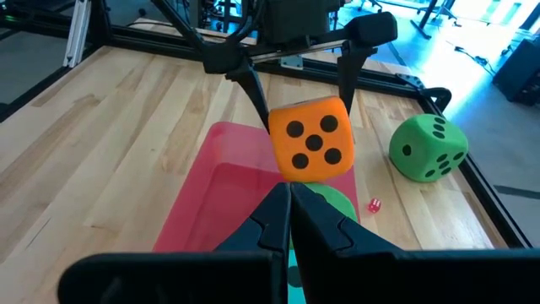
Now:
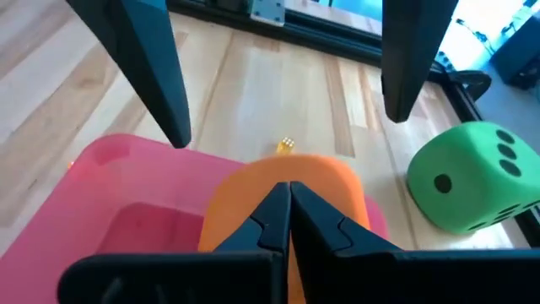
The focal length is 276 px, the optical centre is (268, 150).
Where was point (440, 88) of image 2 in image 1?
[416, 102]
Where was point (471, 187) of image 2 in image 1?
[420, 148]
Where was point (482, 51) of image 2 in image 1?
[483, 73]
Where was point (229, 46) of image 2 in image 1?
[269, 84]
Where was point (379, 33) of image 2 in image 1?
[369, 68]
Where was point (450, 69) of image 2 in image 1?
[421, 88]
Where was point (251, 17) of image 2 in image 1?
[281, 65]
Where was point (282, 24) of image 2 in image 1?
[301, 68]
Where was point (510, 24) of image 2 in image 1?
[508, 47]
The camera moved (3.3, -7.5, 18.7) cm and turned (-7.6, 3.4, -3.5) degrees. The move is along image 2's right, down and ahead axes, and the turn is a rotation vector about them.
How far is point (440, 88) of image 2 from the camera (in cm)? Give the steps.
In image 1: (416, 102)
Lens distortion: small
With the camera's turn undone = (416, 102) rotated by (7.6, -3.4, 3.5) degrees = (403, 74)
Parallax in x = 403 - 440 = -37 px
Pixels from centre = 403 - 268 = 135 px
Depth = (focal length * move right - pixels from centre * move ahead) / parallax = (276 * 3.3 - 135 * 18.7) / (-37) = (910.8 - 2524.5) / (-37) = -1613.7 / (-37) = 43.6 cm
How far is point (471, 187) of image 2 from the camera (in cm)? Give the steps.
In image 1: (420, 148)
Lens distortion: small
With the camera's turn undone = (420, 148) rotated by (7.6, -3.4, 3.5) degrees = (401, 120)
Parallax in x = 401 - 471 = -70 px
Pixels from centre = 401 - 268 = 133 px
Depth = (focal length * move right - pixels from centre * move ahead) / parallax = (276 * 3.3 - 133 * 18.7) / (-70) = (910.8 - 2487.1) / (-70) = -1576.3 / (-70) = 22.5 cm
